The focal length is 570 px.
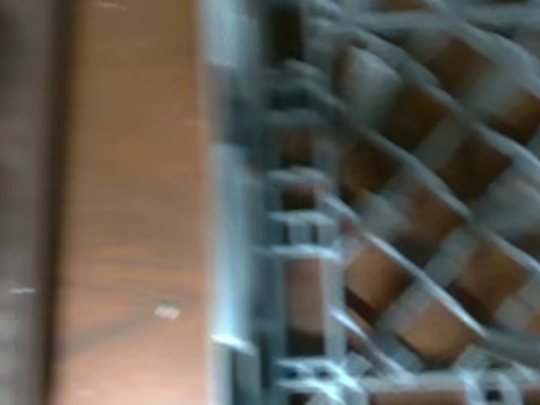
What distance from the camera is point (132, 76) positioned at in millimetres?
306

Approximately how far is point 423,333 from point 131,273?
147 millimetres

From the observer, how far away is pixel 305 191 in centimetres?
27.9

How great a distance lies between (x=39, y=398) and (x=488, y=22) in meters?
0.291

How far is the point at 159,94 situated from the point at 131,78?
0.061ft

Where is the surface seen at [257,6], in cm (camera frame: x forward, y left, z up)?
(28.0, 0.6, 9.8)

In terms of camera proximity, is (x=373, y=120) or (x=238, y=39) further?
(x=373, y=120)

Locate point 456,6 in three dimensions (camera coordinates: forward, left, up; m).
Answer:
(0.286, -0.096, 0.101)

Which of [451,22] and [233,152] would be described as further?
[451,22]

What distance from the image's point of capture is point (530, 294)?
276 mm

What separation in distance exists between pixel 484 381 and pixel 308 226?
4.11 inches

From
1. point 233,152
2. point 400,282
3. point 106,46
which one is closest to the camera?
point 233,152

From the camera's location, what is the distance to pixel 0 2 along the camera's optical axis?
31.4 centimetres

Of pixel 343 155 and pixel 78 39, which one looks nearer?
pixel 343 155

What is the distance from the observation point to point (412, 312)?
280mm

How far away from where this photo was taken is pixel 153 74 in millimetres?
305

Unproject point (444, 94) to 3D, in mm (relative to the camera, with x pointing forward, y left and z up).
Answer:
(286, -88, 55)

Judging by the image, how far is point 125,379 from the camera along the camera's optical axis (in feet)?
0.941

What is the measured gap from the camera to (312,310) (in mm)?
280

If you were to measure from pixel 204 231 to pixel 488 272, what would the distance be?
0.460 ft

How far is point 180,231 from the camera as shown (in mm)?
294

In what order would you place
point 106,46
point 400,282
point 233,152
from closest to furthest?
1. point 233,152
2. point 400,282
3. point 106,46
